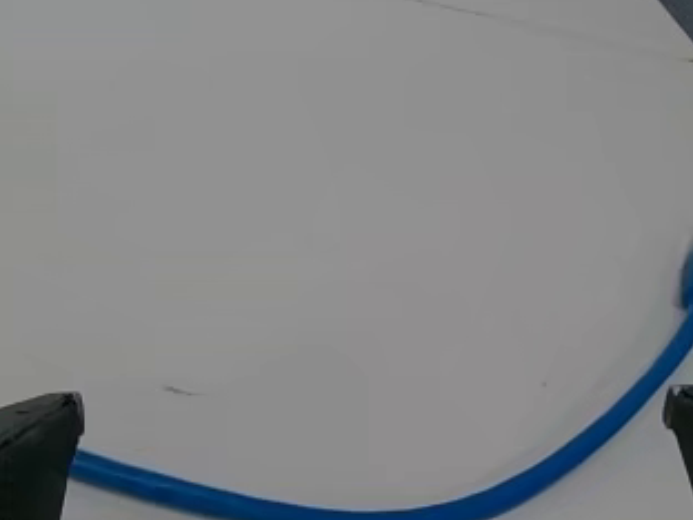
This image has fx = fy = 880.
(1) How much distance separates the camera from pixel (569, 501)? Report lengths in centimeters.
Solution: Maybe 19.3 centimeters.
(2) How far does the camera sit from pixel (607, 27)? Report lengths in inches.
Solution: Pixel (607, 27) sits about 17.0 inches away.
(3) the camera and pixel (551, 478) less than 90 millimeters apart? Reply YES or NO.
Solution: NO
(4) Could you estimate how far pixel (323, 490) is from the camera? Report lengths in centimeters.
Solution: Close to 17.4 centimeters.
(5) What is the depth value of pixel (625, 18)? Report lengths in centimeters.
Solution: About 44.8 centimeters from the camera.
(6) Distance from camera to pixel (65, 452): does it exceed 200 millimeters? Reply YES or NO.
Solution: NO
